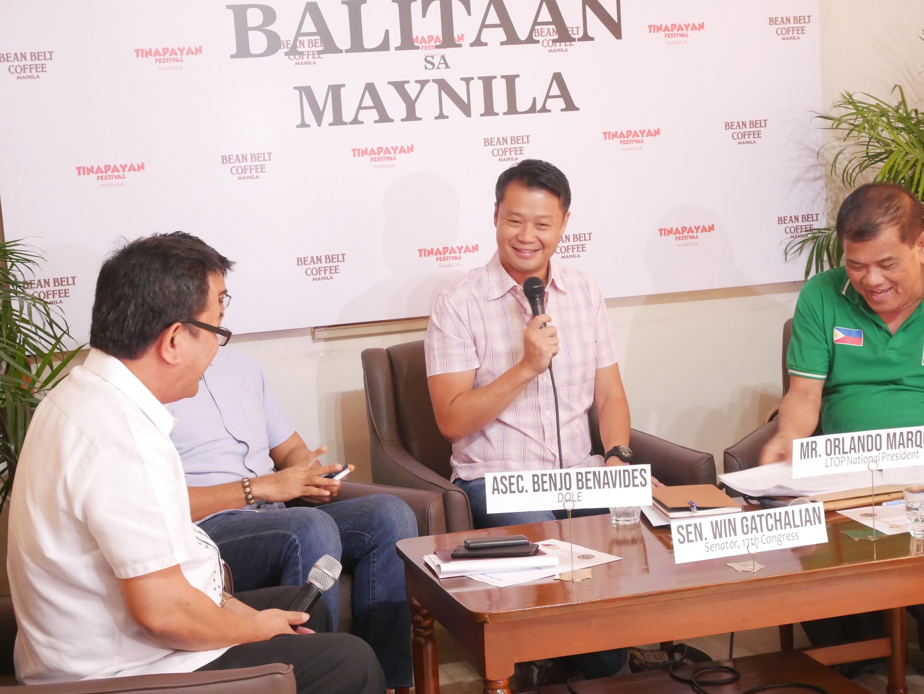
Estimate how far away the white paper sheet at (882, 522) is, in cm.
371.1
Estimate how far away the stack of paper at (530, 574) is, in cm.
355.4
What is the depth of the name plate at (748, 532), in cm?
352.3
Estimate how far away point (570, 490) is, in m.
3.616
